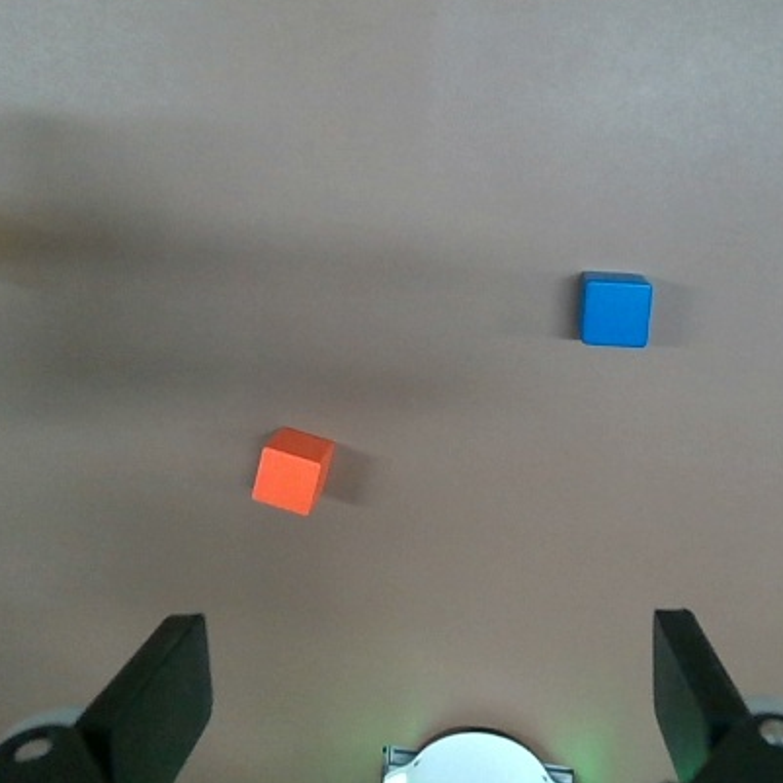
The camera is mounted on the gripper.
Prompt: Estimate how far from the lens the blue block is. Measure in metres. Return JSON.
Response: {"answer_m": 0.566}

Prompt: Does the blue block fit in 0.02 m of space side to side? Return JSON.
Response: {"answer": false}

